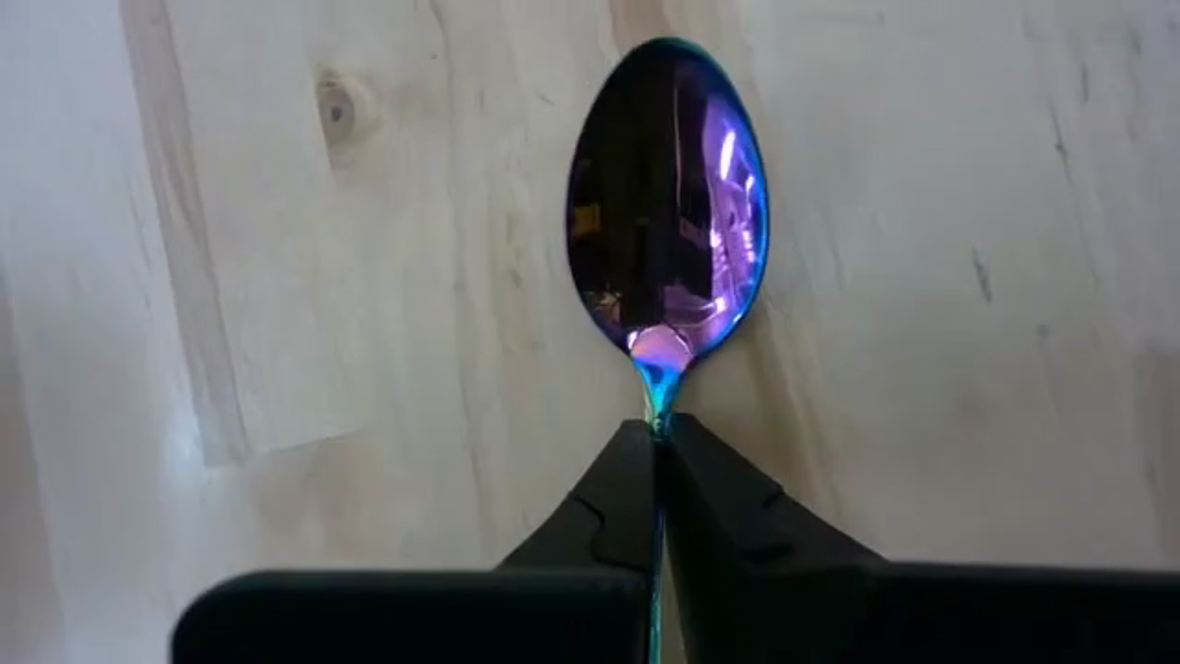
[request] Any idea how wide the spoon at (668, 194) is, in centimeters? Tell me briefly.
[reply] Something like 3.6 cm.
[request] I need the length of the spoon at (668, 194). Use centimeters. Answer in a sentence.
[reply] It measures roughly 6.6 cm.
